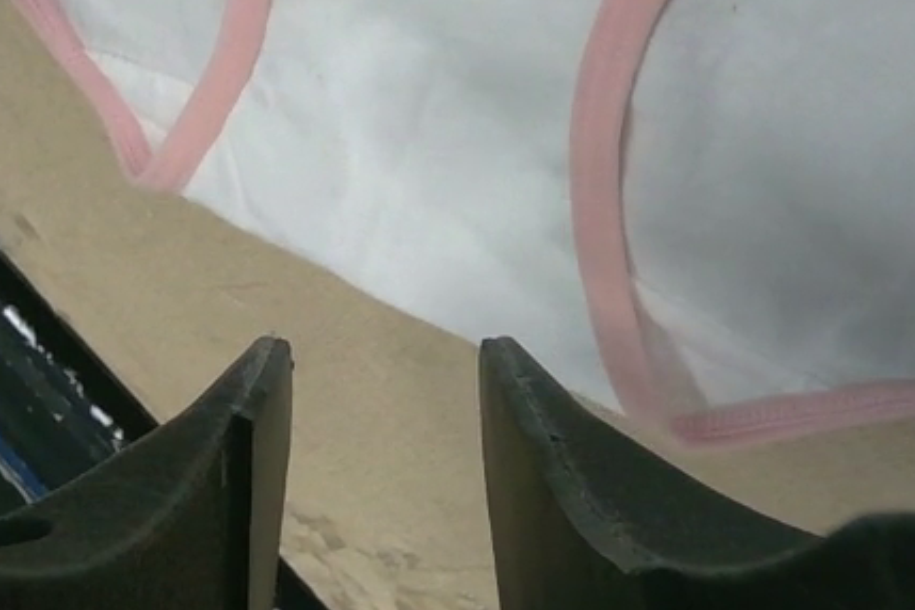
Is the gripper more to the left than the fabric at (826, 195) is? Yes.
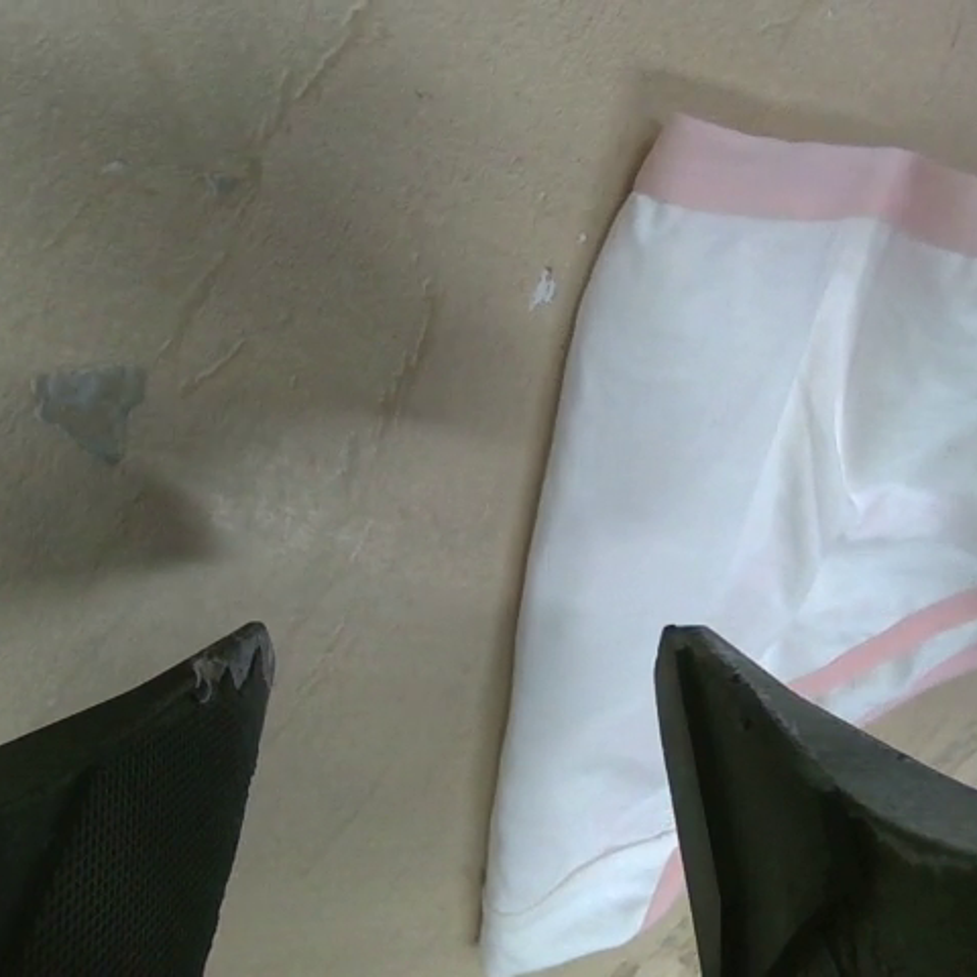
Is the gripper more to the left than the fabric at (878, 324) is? Yes.
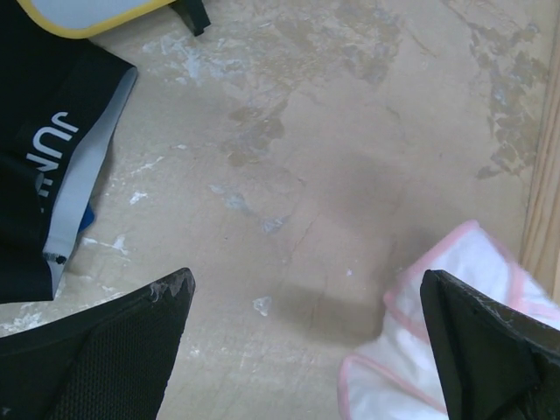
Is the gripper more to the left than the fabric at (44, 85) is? No.
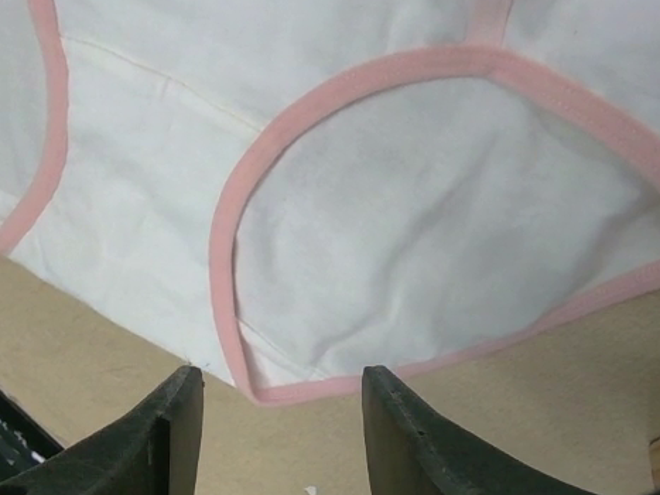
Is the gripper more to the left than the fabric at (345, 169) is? Yes.
